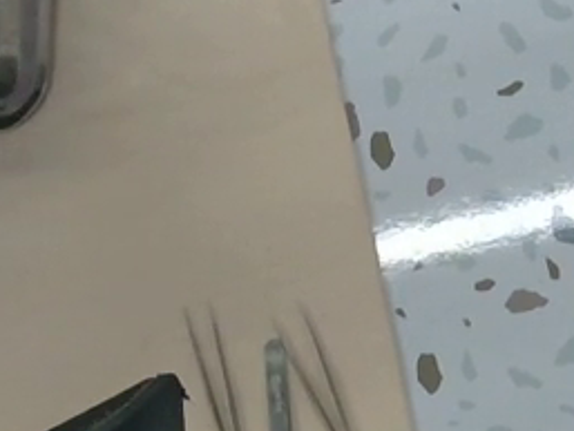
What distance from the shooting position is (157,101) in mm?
491

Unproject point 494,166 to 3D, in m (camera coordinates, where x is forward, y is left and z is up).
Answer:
(0.450, -0.108, 0.026)

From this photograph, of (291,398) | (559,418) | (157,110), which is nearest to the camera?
(559,418)

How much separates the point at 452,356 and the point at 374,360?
0.131 ft

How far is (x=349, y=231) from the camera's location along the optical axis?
0.46m

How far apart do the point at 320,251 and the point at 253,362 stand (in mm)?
67

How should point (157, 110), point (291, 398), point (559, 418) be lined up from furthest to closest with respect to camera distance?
point (157, 110) → point (291, 398) → point (559, 418)

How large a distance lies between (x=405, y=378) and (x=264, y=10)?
0.21m

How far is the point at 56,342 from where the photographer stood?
47.8 cm

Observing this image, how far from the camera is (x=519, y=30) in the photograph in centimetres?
46.0

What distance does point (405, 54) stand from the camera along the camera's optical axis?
470 millimetres

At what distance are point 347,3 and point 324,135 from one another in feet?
0.24

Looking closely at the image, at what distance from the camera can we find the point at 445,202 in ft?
1.48

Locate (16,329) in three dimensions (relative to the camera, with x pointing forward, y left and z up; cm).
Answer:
(48.4, 13.9, -6.0)

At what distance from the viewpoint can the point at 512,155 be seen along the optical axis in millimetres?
449

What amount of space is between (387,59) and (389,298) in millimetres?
127

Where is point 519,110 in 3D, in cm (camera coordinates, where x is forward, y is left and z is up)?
(45.3, -12.1, 5.5)

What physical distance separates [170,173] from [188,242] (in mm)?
38

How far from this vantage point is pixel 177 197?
47.9cm

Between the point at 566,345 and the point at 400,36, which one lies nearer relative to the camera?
the point at 566,345

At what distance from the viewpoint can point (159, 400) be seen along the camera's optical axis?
5.56 inches

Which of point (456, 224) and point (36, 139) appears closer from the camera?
point (456, 224)

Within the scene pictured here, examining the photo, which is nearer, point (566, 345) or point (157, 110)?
point (566, 345)
